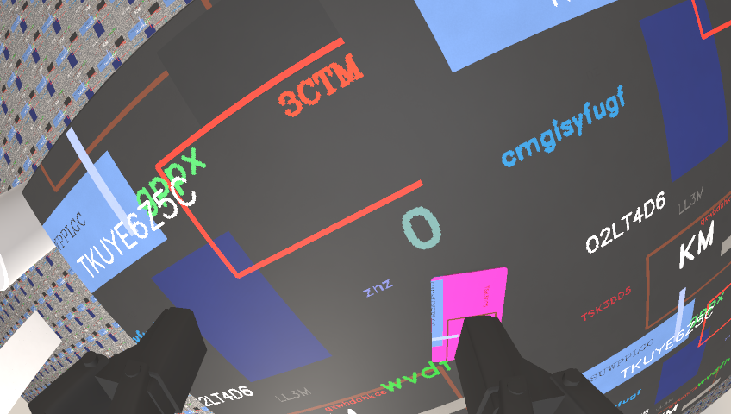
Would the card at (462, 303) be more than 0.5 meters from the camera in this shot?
no
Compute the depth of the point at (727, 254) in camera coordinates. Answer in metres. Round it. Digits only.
0.23
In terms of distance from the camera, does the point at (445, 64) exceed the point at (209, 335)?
no
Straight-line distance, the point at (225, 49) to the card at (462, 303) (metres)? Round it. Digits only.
0.22
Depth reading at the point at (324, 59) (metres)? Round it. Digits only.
0.17
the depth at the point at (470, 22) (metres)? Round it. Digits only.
0.16
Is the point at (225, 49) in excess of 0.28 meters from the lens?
no
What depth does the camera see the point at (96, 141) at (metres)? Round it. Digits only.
0.19
